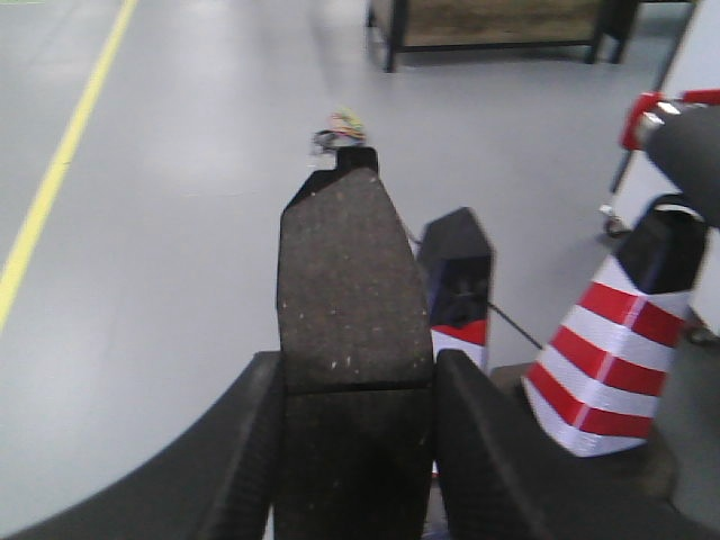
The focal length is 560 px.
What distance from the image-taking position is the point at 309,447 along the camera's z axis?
0.411 feet

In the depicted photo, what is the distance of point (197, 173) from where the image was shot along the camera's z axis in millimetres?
2037

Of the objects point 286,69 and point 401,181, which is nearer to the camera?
point 401,181

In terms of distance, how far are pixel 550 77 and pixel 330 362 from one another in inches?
116.58

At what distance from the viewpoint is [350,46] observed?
3032 mm

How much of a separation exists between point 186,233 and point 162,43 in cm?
167.3

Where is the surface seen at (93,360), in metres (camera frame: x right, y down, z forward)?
(-0.659, 0.265, 1.391)

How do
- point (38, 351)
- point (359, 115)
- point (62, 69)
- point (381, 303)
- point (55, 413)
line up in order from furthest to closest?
point (62, 69) → point (359, 115) → point (38, 351) → point (55, 413) → point (381, 303)

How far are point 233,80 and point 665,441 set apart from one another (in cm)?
228.4

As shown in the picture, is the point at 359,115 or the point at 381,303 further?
the point at 359,115

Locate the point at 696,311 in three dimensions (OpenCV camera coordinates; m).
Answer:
(0.878, 0.148, 1.462)

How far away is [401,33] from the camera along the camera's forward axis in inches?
105.58

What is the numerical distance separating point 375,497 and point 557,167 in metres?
2.187

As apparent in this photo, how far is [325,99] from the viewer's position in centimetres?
253.8

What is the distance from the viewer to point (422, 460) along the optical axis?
12.9 cm

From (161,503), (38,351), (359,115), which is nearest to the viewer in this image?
(161,503)

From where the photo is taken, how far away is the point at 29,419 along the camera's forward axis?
126.6 cm

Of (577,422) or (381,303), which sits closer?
(381,303)

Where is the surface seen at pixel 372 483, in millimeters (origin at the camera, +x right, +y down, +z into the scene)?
(3, 52, 127)

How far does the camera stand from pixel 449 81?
271.9 centimetres

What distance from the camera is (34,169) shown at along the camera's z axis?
2.039m

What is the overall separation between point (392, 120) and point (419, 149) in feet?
0.831

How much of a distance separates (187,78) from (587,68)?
6.578ft
